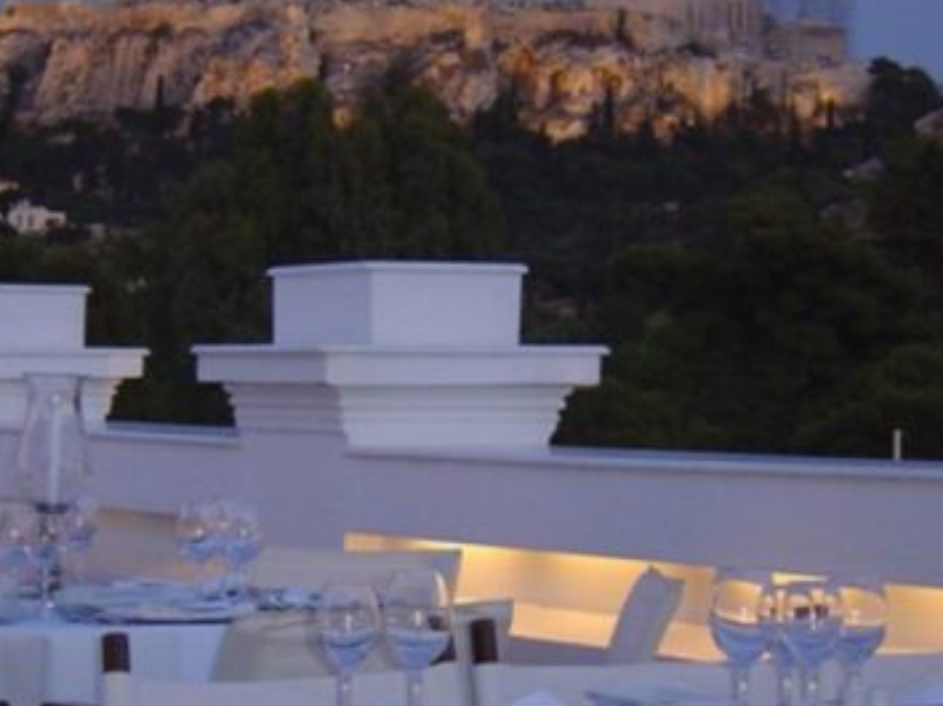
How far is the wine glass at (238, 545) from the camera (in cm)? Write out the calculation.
Opposite edges: (248, 507), (230, 596)
Actual size: about 16.5 cm
Size in the image = sqrt((248 - 230)^2 + (596 - 507)^2) = 91 px
Focal length: about 2960 px
Distance from the camera = focal length * actual size / size in the image = 2960 * 16.5 / 91 = 536.7 cm
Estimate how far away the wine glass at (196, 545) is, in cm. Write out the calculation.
Opposite edges: (196, 502), (202, 579)
Actual size: about 14.1 cm
Size in the image = sqrt((202 - 196)^2 + (579 - 502)^2) = 77 px
Distance from the camera = focal length * actual size / size in the image = 2960 * 14.1 / 77 = 542.0 cm
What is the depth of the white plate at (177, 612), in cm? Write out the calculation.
Opposite edges: (99, 616), (255, 611)
Actual size: about 27.1 cm
Size in the image = sqrt((255 - 99)^2 + (616 - 611)^2) = 156 px
Distance from the camera = focal length * actual size / size in the image = 2960 * 27.1 / 156 = 514.2 cm
